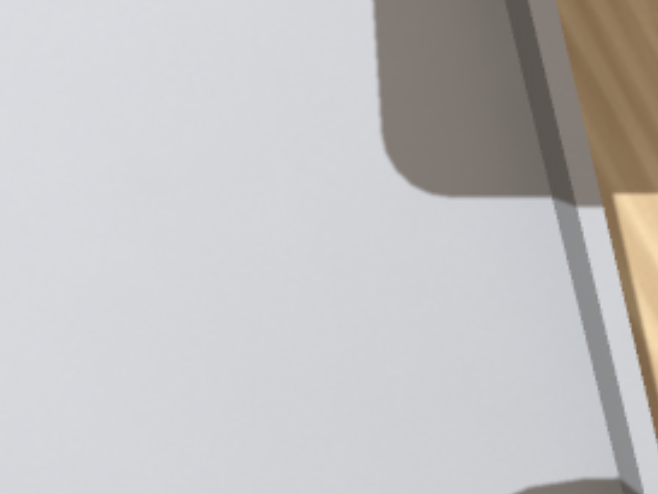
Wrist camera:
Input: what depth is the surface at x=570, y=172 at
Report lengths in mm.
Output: 146mm
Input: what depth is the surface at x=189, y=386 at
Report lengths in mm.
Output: 154mm
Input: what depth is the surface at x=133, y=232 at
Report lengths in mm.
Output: 148mm
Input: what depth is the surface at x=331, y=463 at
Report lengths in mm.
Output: 159mm
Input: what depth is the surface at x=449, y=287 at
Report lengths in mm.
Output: 156mm
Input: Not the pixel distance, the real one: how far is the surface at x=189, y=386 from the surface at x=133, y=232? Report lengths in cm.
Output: 1.7cm
